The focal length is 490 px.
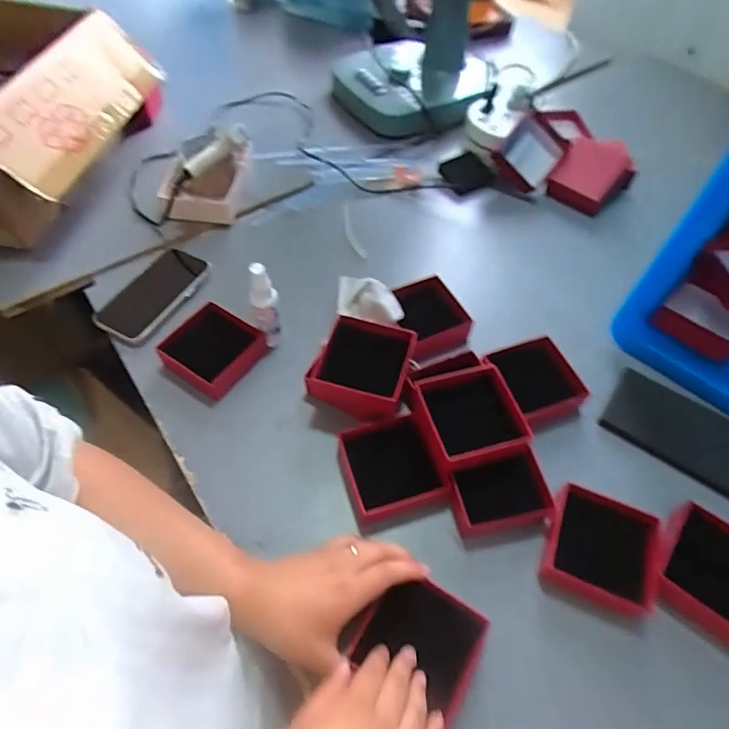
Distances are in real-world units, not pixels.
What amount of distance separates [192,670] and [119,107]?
75.2cm

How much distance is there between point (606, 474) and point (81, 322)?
0.890m

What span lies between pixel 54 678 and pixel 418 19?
50.13 inches

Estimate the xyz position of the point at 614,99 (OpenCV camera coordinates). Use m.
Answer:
(0.535, -0.568, 1.048)

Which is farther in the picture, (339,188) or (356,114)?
(356,114)

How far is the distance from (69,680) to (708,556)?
1.781ft

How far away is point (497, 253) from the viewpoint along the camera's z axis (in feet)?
2.552

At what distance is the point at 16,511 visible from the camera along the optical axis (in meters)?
0.241

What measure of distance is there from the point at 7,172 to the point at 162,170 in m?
0.216

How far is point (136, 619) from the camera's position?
0.849 ft

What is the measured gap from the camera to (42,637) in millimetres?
219

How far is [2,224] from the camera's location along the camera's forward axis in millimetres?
605

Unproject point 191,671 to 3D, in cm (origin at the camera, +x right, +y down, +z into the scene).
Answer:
(-10.3, 18.2, 29.0)

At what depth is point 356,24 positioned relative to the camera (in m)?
1.122

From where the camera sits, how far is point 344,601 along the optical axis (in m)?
0.389

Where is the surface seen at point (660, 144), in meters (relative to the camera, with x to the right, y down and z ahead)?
(0.634, -0.471, 1.048)

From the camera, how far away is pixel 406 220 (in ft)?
2.421

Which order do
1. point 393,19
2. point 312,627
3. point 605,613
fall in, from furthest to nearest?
point 393,19 > point 605,613 > point 312,627

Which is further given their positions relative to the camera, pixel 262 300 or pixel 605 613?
pixel 262 300

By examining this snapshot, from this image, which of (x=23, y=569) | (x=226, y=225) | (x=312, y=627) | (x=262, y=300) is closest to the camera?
(x=23, y=569)

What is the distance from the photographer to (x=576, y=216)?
2.572 feet

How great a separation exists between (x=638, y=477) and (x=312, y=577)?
1.241 ft
